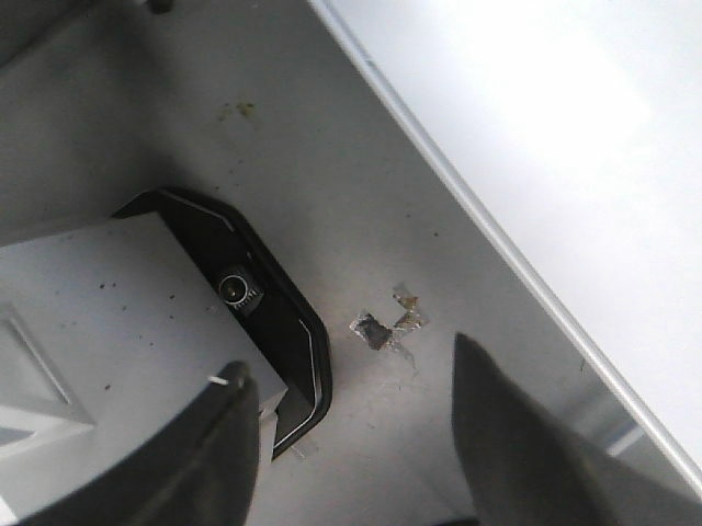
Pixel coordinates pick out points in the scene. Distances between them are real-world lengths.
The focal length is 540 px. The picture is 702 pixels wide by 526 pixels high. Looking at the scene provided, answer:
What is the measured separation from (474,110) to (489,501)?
31.5cm

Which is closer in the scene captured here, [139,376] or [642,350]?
[642,350]

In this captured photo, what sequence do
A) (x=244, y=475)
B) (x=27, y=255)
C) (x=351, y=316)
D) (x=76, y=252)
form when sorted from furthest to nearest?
(x=351, y=316)
(x=76, y=252)
(x=27, y=255)
(x=244, y=475)

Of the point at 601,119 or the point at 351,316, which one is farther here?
the point at 351,316

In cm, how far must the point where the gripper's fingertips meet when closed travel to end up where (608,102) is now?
25.4

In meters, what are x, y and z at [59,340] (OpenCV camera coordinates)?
(-0.304, 0.095, 0.575)

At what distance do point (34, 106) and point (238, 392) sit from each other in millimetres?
1231

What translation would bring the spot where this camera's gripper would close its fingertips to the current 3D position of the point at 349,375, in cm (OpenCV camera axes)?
(0.0, 21.0, 93.0)

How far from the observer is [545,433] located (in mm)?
79

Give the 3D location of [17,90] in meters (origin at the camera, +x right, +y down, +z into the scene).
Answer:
(-0.677, -0.328, 1.115)

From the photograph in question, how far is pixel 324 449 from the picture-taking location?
3.425ft

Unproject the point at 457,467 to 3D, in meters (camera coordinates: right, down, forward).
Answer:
(0.208, 0.409, 1.026)

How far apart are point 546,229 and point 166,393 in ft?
1.600

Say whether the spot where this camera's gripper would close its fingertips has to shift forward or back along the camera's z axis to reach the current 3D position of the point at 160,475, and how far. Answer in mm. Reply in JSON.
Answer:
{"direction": "back", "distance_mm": 45}

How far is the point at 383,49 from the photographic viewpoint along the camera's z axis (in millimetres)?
405

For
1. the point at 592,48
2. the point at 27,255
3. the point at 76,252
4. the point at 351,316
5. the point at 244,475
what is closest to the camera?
the point at 244,475

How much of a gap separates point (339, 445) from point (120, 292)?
54.6 cm

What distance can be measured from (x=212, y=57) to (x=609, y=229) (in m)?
0.952

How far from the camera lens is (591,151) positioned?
31.9 centimetres

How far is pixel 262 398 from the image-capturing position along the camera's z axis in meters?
0.805

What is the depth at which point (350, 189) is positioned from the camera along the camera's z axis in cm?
106.3

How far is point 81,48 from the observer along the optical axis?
1.110 meters

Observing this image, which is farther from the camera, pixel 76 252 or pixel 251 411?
pixel 76 252

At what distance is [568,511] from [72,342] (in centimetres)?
62.2

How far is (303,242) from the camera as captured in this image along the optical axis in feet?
3.498

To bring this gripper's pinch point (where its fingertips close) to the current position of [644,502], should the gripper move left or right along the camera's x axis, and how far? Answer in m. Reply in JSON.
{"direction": "right", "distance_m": 0.031}

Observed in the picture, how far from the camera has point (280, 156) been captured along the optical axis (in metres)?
1.077
